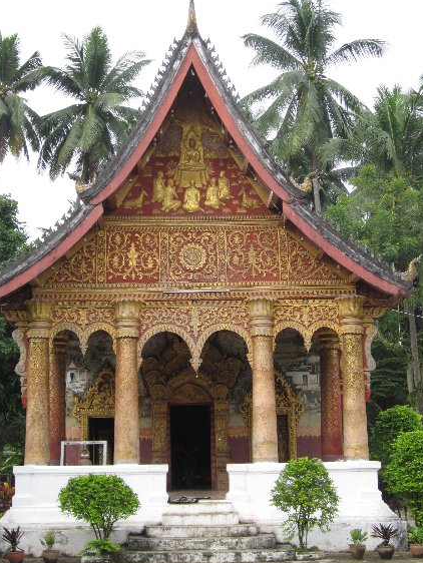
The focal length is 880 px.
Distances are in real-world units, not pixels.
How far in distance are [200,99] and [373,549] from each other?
26.9 ft

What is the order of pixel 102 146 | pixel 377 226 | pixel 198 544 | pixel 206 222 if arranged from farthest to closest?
pixel 102 146 > pixel 377 226 > pixel 206 222 > pixel 198 544

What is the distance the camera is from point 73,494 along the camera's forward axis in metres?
13.1

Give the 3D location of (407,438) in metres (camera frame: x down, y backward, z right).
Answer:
(2.58, -14.58, 3.22)

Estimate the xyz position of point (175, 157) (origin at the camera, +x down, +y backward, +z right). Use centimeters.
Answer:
(-223, -1587, -64)

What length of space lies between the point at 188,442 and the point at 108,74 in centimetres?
2625

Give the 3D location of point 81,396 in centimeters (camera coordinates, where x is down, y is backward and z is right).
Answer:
(237, -1828, -269)

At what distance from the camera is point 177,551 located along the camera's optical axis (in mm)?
13050

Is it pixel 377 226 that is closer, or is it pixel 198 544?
pixel 198 544

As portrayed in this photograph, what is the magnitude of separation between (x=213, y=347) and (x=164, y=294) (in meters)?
3.51

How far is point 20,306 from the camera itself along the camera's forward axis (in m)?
15.2

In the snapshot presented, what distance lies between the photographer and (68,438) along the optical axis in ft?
59.2

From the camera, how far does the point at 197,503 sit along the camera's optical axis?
46.9 ft

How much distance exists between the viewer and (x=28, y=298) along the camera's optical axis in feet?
49.6

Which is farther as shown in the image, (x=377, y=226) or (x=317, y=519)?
(x=377, y=226)

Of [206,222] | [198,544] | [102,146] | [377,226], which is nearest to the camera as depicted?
[198,544]

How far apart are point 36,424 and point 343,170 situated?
31602 millimetres

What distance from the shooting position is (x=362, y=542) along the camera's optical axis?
45.2 ft

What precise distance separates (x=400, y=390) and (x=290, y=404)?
17227mm

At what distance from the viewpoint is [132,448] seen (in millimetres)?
14372

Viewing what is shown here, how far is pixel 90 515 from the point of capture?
42.5 ft

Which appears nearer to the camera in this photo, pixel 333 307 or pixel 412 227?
pixel 333 307

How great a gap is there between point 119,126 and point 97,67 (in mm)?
3204
